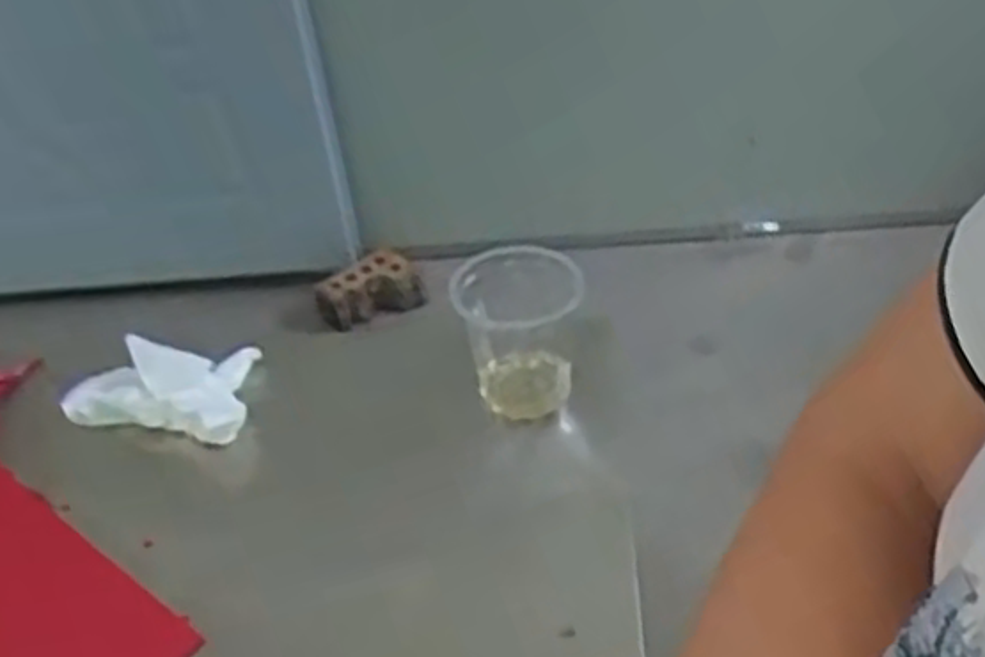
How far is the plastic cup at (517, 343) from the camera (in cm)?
62.0
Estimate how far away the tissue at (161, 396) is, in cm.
64.1
